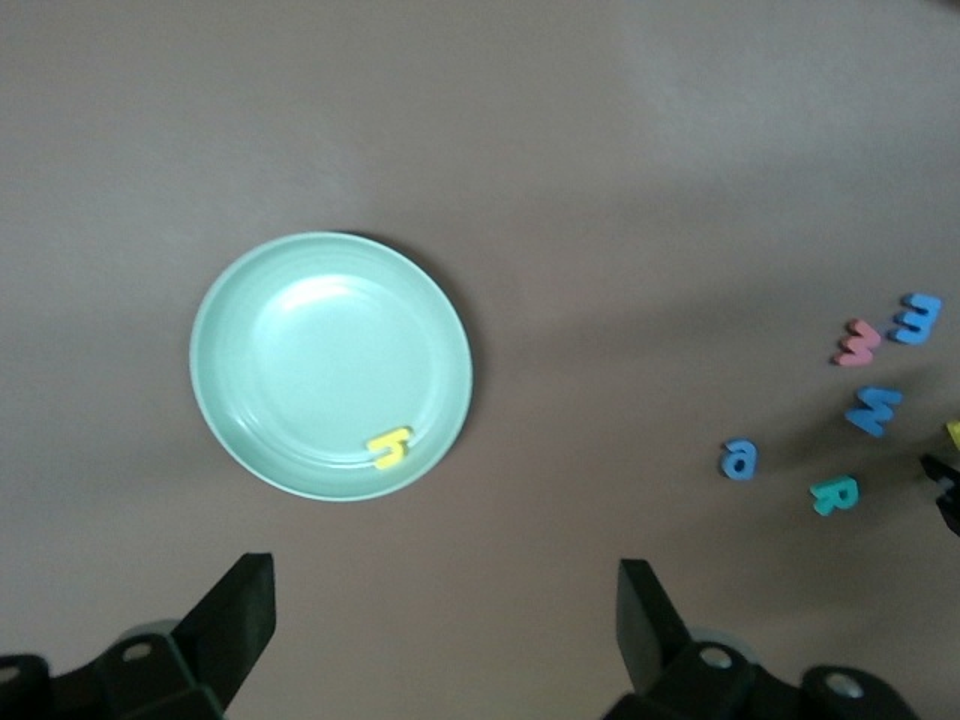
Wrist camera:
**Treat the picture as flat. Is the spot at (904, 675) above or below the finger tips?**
In the picture, the spot at (904, 675) is below the finger tips.

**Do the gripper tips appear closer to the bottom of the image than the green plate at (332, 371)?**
Yes.

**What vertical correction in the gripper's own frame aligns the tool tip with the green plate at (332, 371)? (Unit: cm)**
Move the gripper 3.5 cm up.

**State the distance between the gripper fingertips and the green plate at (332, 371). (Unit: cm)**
I'd put it at 29.6 cm.

